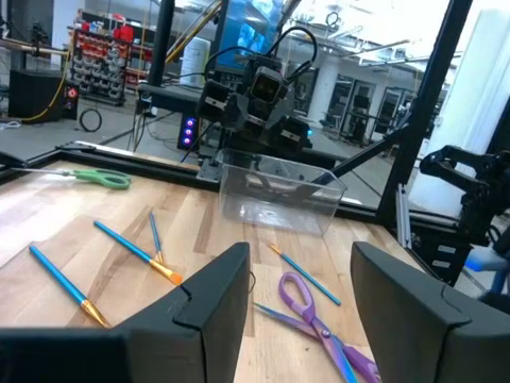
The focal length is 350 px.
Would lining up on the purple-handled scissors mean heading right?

Yep

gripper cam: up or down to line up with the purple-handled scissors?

Down

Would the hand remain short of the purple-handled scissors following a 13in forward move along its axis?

Nope

